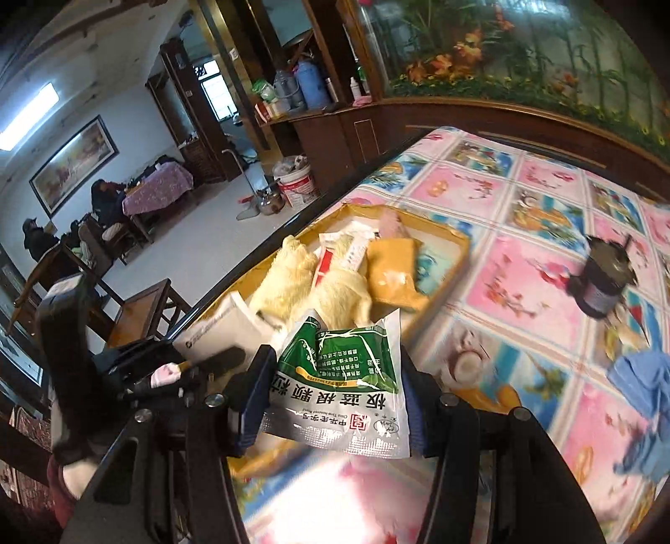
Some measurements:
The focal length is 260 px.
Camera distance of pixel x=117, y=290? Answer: 2217 mm.
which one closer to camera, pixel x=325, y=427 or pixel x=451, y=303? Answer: Pixel x=325, y=427.
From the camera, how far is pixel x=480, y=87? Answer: 803 mm.
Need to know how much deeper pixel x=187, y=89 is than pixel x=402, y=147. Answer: 1708 mm.
